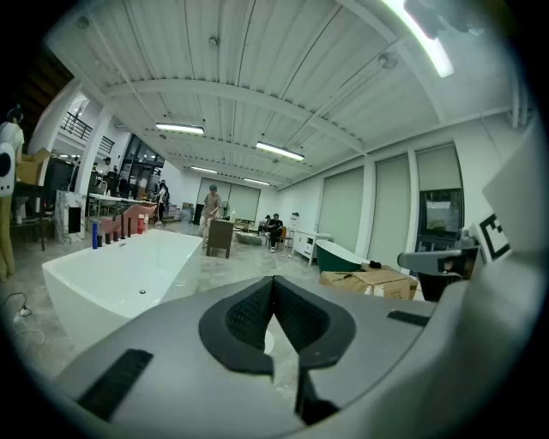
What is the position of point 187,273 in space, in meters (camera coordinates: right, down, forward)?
(-0.675, 0.457, 0.865)

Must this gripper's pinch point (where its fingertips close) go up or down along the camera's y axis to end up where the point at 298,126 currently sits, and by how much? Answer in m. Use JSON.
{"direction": "up", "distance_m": 1.862}

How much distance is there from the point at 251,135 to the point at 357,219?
318.2cm

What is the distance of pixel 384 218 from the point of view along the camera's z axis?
2.049m

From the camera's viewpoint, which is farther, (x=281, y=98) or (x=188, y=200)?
(x=188, y=200)

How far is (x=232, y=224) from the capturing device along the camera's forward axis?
2.539m

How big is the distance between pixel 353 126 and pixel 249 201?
4.351 meters

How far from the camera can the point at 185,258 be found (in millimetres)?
882

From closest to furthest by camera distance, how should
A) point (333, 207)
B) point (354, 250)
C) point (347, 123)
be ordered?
1. point (347, 123)
2. point (354, 250)
3. point (333, 207)

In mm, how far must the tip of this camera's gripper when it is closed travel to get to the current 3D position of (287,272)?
2542

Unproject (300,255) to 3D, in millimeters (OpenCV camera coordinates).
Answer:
(843, 1226, 3769)

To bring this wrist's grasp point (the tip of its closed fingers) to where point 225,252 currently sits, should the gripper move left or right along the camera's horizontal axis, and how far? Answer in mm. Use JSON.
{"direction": "left", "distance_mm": 1117}

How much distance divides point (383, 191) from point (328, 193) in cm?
165.1

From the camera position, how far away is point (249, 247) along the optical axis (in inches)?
148.09

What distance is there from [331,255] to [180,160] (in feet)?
20.387

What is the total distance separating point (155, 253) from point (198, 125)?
10.044 ft

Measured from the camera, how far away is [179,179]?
16.442 ft

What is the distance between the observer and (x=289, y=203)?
5.586 meters

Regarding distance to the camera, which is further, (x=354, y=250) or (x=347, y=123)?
(x=354, y=250)

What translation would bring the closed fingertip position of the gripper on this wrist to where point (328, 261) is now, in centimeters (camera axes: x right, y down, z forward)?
(103.3, 80.9, 210.1)

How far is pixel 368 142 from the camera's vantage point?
83.37 inches

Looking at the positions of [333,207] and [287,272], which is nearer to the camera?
[287,272]

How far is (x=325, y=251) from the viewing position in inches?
90.42

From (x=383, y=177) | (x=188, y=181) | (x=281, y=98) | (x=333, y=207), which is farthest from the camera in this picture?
(x=188, y=181)

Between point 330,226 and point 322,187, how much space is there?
1.312m

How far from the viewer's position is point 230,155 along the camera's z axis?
13.384ft

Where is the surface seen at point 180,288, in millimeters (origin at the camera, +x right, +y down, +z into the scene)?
(-615, 489, 687)
